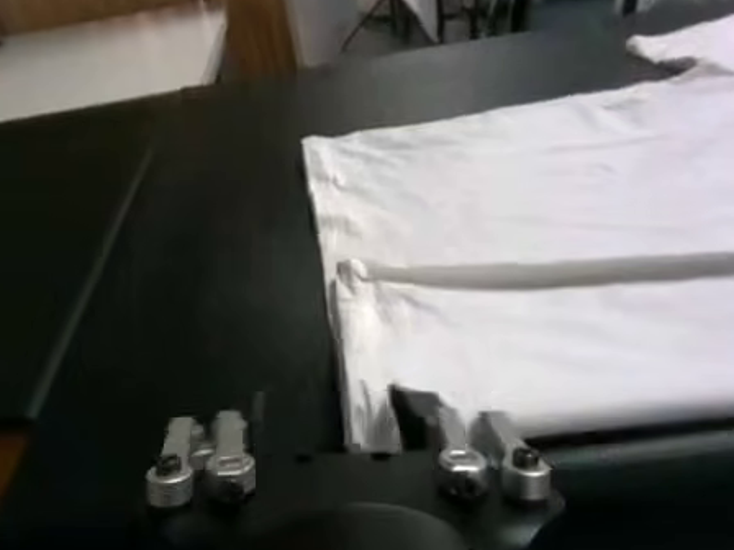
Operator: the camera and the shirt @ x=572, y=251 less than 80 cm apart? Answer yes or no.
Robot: yes
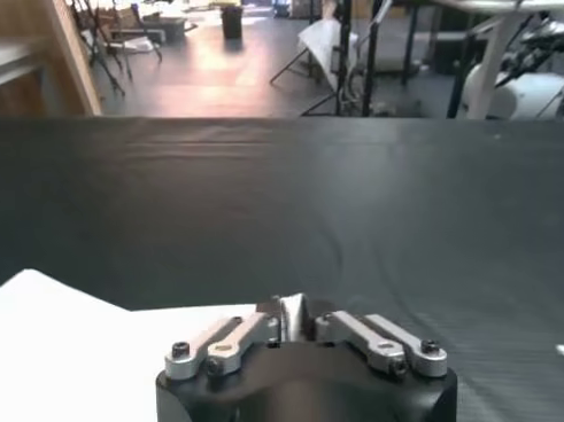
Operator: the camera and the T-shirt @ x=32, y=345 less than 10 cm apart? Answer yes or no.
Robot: no
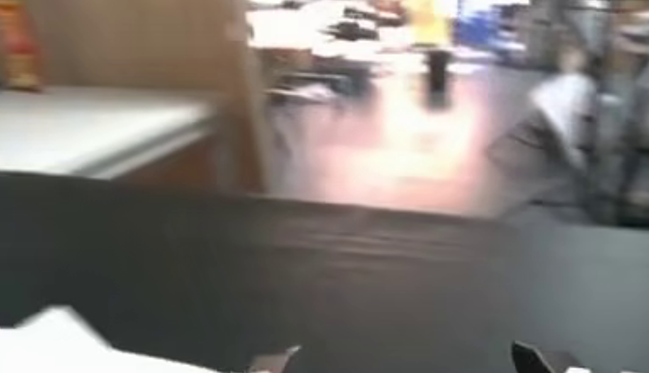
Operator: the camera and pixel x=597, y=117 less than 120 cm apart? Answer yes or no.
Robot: no
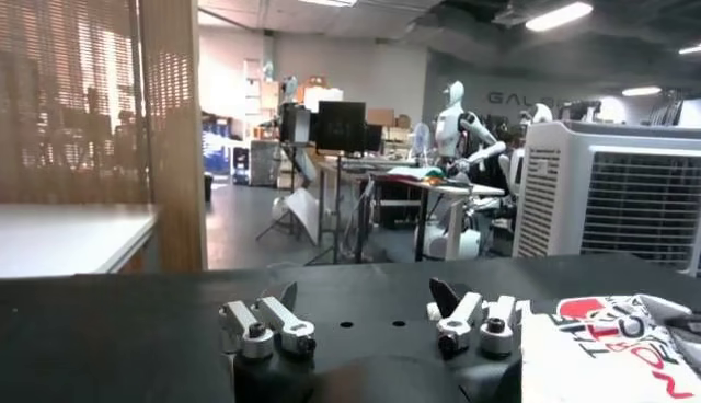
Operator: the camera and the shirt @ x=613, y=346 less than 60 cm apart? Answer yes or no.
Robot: yes
